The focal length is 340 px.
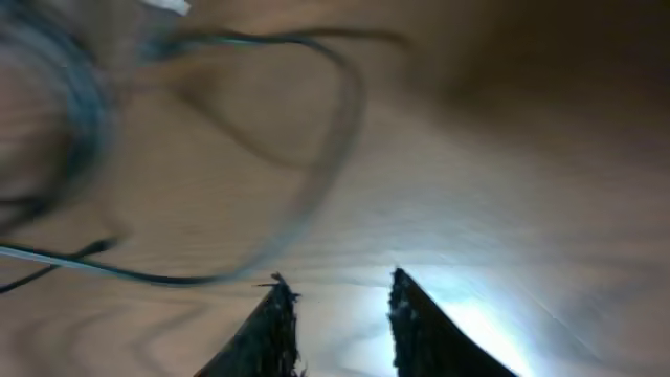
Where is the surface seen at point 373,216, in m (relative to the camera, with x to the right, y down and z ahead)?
(0.026, 0.018, 0.212)

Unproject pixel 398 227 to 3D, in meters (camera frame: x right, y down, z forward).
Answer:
(0.040, 0.025, 0.206)

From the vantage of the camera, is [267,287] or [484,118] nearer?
[484,118]

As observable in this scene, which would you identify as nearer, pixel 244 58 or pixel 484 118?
pixel 484 118

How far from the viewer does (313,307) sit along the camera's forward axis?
0.234 metres

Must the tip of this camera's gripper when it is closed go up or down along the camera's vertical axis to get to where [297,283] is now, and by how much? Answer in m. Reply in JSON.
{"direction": "down", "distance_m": 0.033}

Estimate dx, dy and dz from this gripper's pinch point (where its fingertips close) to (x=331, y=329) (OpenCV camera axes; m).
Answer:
(0.000, 0.062, 0.135)

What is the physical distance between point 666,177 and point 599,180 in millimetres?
25

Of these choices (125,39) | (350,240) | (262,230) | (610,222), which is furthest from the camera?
(125,39)

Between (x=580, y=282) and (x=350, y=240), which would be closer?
(x=580, y=282)

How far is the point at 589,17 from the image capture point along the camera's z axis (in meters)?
0.160

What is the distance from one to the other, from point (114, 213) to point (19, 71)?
194mm

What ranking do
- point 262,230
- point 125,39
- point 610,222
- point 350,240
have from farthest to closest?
point 125,39
point 262,230
point 350,240
point 610,222

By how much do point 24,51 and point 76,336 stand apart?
297mm

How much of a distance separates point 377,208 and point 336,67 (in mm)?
92

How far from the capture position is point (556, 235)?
173mm

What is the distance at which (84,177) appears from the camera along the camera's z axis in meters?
0.322

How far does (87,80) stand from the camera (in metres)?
0.308

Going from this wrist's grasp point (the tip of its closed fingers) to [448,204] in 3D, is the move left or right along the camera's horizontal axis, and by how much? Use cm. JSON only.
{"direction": "right", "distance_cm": 6.7}

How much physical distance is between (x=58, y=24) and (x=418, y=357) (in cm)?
41.8

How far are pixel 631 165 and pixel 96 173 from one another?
393mm

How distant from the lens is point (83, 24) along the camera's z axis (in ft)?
0.995

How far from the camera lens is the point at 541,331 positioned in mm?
180

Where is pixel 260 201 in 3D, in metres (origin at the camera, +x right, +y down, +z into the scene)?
(-0.051, 0.011, 0.244)

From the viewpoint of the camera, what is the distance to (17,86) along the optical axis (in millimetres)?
353

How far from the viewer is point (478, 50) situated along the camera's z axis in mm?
180

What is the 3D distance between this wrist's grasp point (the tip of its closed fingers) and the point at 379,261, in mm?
122
